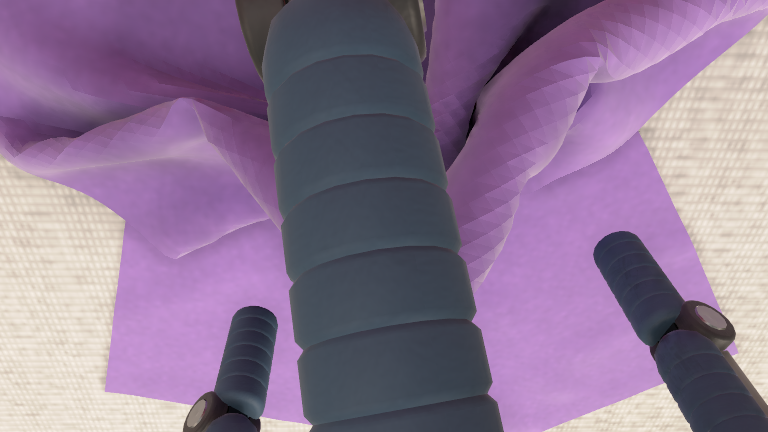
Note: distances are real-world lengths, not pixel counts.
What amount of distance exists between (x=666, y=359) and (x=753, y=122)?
0.394 ft

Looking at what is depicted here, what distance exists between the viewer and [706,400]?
13.5cm

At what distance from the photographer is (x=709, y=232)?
0.25 m

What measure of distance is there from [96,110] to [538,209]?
0.17m

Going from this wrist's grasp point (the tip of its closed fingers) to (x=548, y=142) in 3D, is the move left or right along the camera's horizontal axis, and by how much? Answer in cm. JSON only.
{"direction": "right", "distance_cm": 3.3}

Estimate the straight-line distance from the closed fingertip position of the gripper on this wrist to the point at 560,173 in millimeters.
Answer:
73

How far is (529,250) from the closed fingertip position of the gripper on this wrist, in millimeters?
92

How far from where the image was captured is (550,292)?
0.859ft

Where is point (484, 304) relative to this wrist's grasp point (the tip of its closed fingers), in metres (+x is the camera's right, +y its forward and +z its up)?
(0.038, 0.087, -0.046)

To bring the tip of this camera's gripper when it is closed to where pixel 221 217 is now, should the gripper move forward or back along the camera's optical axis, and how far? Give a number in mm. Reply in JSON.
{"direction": "forward", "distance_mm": 42}

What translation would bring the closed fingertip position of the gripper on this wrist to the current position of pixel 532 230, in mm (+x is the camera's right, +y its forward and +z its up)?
(54, 65, -12)

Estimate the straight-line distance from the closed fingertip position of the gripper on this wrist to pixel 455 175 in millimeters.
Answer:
33

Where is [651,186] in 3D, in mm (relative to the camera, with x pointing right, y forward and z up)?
(107, 230, 12)

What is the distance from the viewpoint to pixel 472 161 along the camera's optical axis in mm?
141

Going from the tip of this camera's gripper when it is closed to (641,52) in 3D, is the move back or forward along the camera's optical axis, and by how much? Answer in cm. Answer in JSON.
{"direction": "back", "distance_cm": 2.4}

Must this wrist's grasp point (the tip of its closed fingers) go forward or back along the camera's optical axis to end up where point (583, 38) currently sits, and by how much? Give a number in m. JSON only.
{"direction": "back", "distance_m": 0.033}

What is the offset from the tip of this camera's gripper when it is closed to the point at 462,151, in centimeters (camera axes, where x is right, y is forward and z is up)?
(1.2, -2.8, 1.1)

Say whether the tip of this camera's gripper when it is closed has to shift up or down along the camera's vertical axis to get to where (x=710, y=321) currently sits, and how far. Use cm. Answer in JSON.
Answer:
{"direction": "down", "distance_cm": 3.3}

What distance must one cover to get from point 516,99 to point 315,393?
0.370 ft

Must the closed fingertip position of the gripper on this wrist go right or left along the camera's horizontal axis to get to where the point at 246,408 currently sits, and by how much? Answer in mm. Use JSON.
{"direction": "left", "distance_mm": 49}
